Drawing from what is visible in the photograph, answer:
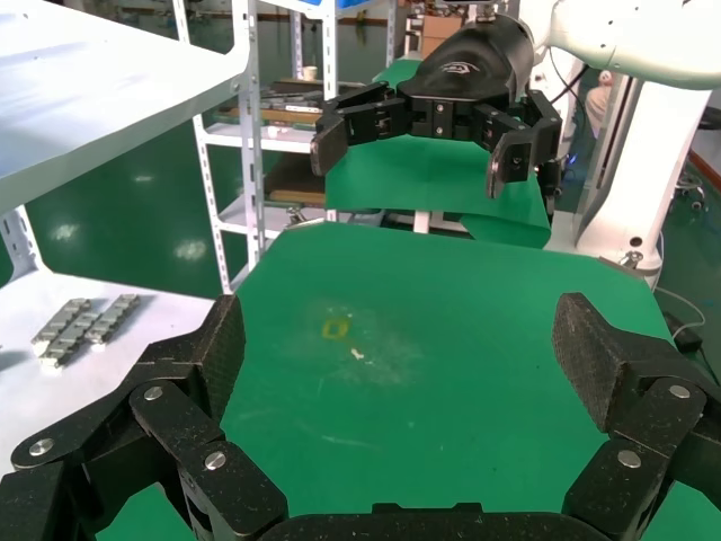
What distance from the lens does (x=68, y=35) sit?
0.669m

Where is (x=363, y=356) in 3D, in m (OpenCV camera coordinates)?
(0.004, 0.110, 0.623)

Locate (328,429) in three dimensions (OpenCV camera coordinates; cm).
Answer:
(-3.5, 17.2, 52.7)

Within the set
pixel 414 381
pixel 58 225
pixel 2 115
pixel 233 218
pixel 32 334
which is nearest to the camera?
pixel 2 115

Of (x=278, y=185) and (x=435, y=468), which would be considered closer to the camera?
(x=435, y=468)

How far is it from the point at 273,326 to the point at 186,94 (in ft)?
1.000

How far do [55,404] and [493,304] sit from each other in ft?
2.063

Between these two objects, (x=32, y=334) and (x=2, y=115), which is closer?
(x=2, y=115)

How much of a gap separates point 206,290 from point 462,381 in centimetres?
183.6

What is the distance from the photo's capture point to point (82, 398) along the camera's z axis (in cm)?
67.5

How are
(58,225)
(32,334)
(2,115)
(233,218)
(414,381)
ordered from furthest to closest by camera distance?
(58,225)
(233,218)
(32,334)
(414,381)
(2,115)

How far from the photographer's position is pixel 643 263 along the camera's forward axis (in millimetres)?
1910

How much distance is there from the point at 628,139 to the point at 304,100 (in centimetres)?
117.8

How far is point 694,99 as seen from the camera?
160.4 centimetres

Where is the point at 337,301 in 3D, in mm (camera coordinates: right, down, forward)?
(-33, 45, 710)

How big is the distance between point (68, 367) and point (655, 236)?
194.1 cm

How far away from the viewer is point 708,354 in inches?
82.57

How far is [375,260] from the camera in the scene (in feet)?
2.631

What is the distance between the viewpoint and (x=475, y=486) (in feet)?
1.578

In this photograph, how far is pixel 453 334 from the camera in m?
0.664

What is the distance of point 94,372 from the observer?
0.718m

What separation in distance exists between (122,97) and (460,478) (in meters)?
0.516

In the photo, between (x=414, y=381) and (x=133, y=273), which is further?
(x=133, y=273)
